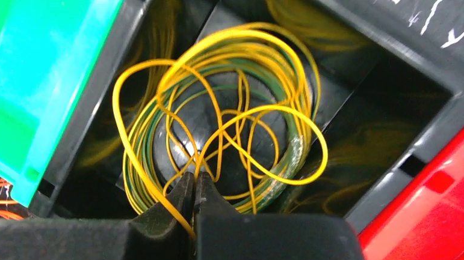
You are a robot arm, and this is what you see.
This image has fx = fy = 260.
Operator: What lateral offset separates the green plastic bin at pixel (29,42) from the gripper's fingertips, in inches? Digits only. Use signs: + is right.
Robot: -4.5
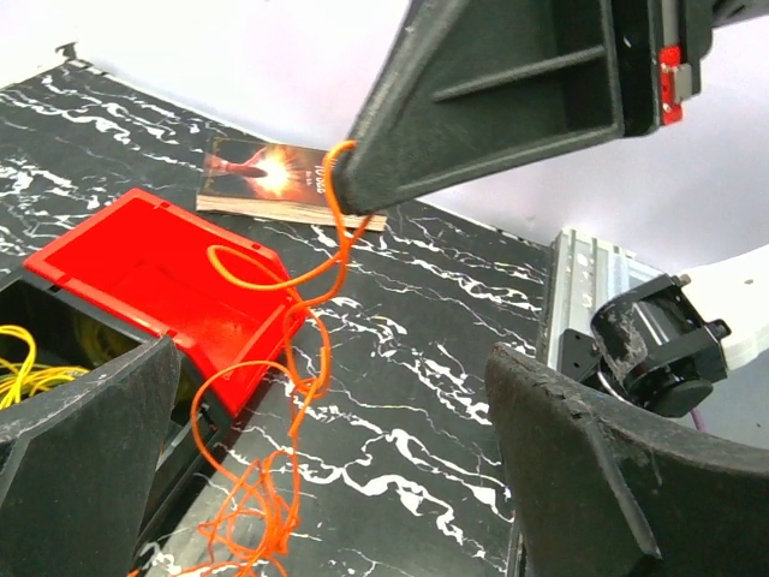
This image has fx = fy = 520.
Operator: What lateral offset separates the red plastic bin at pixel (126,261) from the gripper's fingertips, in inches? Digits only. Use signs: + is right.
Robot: -7.3
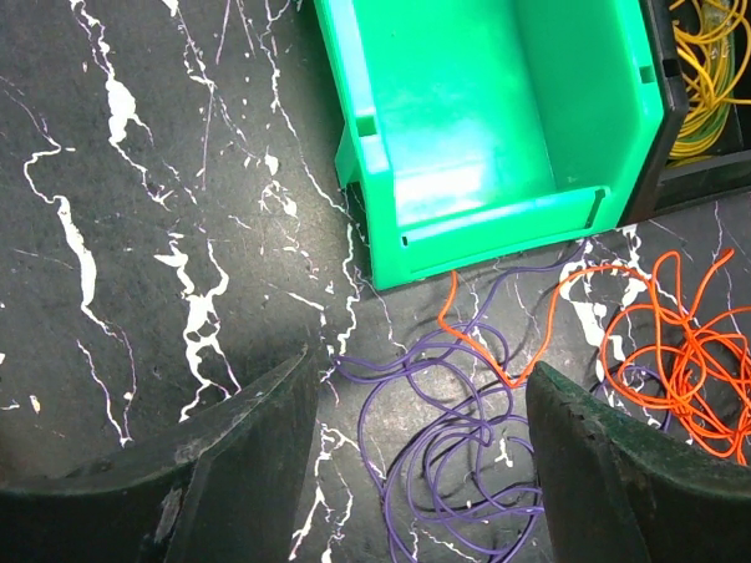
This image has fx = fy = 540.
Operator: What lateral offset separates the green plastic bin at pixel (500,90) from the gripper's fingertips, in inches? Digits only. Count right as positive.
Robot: 1.6
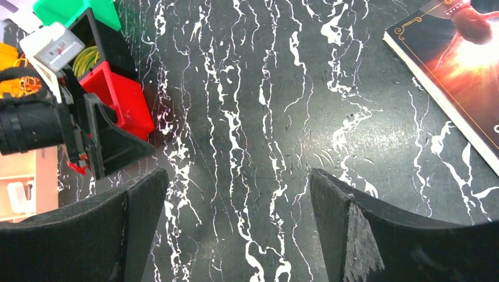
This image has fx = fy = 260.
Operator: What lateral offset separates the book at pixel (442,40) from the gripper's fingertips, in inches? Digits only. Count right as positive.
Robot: 8.9
